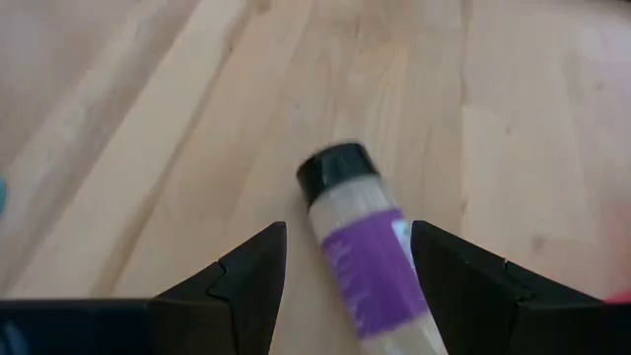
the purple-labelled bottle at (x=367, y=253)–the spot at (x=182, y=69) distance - 19 cm
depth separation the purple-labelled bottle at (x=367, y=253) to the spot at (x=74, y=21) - 10 cm
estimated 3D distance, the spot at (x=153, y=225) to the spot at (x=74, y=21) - 19 cm
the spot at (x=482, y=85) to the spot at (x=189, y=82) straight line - 23 cm
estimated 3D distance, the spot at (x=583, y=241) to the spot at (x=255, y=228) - 21 cm
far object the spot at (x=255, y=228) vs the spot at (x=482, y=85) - The spot at (x=482, y=85)
